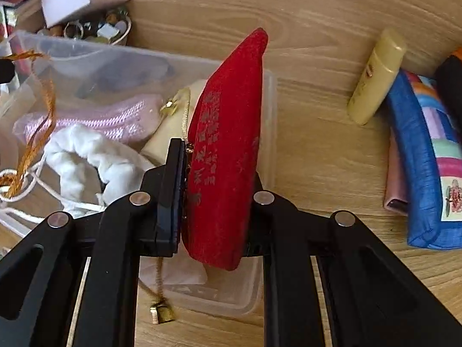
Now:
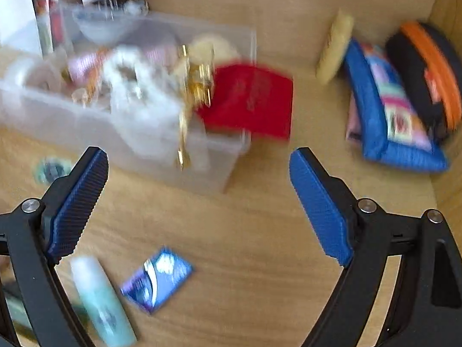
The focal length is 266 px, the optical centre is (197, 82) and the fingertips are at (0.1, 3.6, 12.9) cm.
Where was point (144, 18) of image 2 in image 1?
[121, 48]
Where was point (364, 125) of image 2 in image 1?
[411, 192]
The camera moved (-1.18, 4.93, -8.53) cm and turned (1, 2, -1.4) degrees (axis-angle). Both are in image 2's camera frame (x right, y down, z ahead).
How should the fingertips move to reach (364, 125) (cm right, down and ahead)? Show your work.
In image 1: (411, 192)
Lens distortion: too large to triangulate
Depth by eye ≈ 22.0 cm
Right of the camera ≈ 16.3 cm
Down from the camera ≈ 4.1 cm
From the fingertips = (right, down, depth) - fingertips = (16.3, 4.1, 22.0) - (0.1, 3.6, 12.9) = (16.2, 0.5, 9.1) cm
Between the fingers? no
